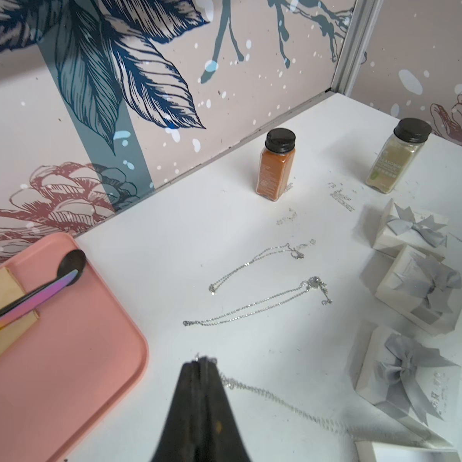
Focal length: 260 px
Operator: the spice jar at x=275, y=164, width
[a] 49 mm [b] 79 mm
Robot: a
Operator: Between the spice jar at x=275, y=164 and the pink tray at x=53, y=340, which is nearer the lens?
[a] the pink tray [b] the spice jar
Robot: a
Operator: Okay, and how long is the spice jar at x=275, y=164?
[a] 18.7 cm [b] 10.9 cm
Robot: b
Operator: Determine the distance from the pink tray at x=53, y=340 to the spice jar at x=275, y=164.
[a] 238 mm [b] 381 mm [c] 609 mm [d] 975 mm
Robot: b
